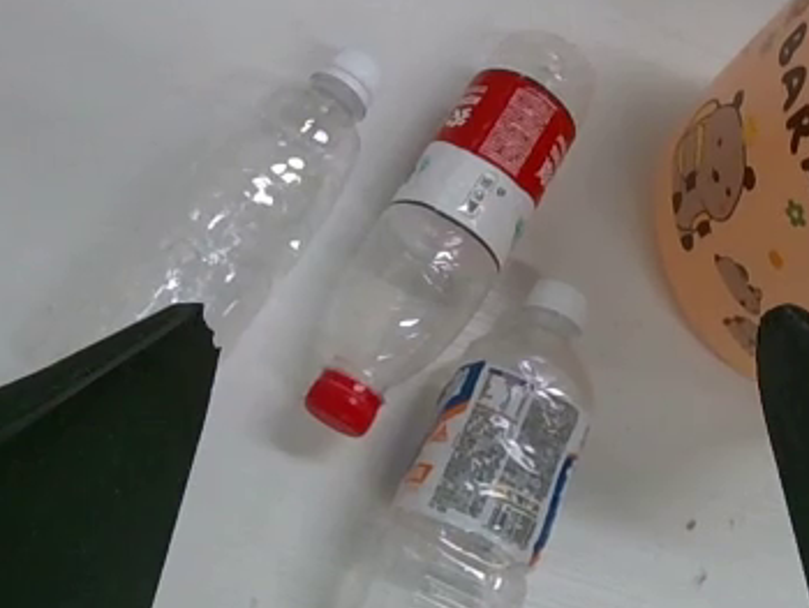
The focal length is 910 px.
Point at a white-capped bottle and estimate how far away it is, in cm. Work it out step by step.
Pixel: (435, 597)
Edges: (413, 467), (553, 520)
Size in the image = √((553 − 413)² + (520 − 467)²) = 150 px
True size ≈ 6.5 cm
Distance = focal length × true size ÷ size in the image = 910 × 6.5 ÷ 150 = 39.4 cm
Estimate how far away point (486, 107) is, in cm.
44.7
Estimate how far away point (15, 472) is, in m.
0.092
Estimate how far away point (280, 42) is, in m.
0.485
